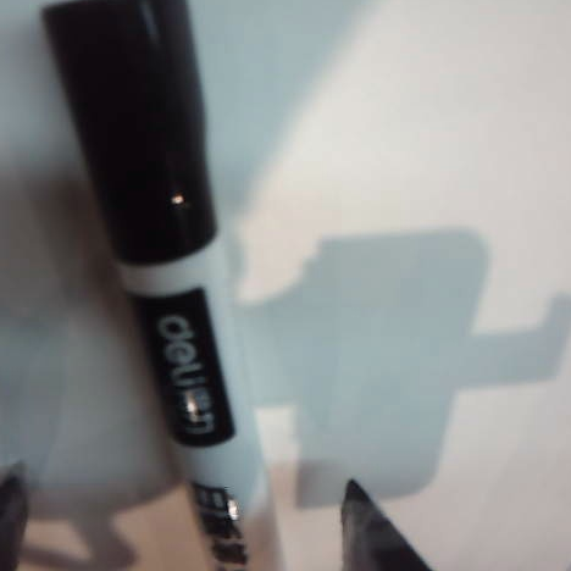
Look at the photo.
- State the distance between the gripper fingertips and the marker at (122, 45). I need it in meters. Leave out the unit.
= 0.072
